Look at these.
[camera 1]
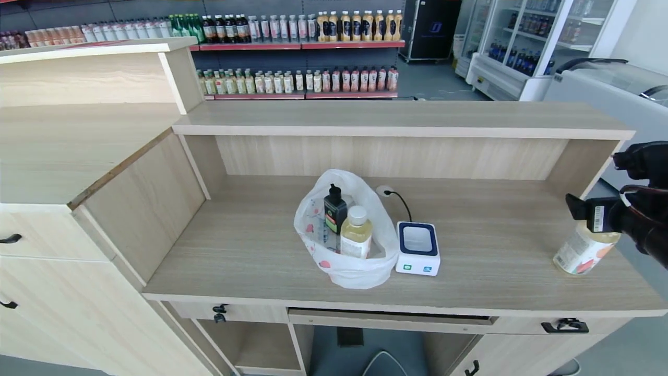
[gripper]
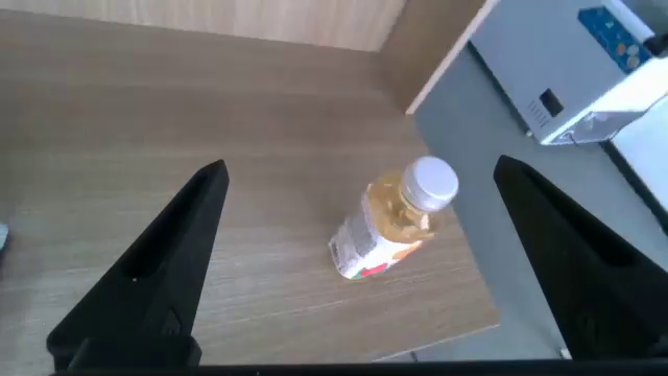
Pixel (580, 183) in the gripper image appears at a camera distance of 194 cm.
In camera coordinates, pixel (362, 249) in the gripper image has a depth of 32 cm.
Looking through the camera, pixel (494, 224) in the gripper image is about 158 cm away.
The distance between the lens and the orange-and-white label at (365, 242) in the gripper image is 32 cm.
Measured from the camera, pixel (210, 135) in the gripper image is 41 cm away.
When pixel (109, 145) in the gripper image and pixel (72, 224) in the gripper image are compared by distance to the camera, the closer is pixel (72, 224) in the gripper image.
